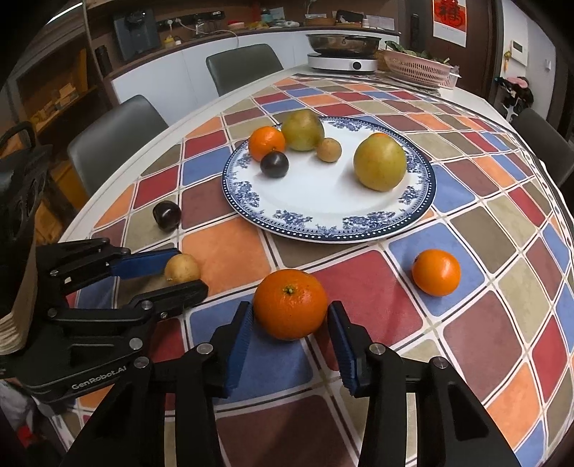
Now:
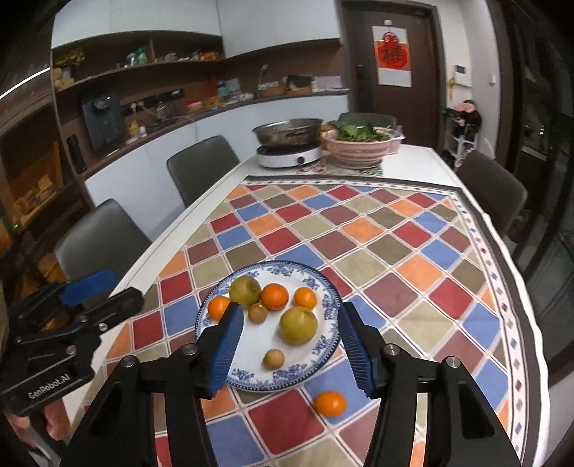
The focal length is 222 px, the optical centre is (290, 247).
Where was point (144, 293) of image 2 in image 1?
[162, 153]
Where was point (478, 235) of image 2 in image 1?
[538, 172]
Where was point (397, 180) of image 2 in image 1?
[456, 104]
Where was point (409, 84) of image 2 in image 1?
[464, 45]
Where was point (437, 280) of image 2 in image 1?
[512, 185]
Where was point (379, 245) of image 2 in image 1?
[450, 136]
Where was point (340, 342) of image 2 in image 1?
[429, 202]
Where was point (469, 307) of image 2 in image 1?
[544, 222]
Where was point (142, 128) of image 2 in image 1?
[178, 41]
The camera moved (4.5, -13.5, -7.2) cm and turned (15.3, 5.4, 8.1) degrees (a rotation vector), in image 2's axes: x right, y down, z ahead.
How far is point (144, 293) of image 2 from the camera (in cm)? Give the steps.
Match in image 1: (162, 153)
Lens distortion: too large to triangulate
Depth by eye ≈ 37.7 cm
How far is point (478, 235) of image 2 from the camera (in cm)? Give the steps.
Match in image 1: (538, 172)
Lens distortion: too large to triangulate
Depth by eye ≈ 37.4 cm
